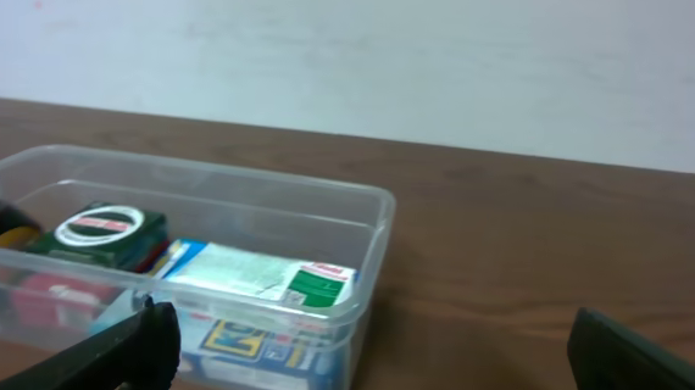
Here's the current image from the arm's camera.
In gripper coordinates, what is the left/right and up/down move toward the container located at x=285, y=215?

7.2 cm to the left; 7.9 cm down

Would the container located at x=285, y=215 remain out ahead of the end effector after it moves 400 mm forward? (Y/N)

N

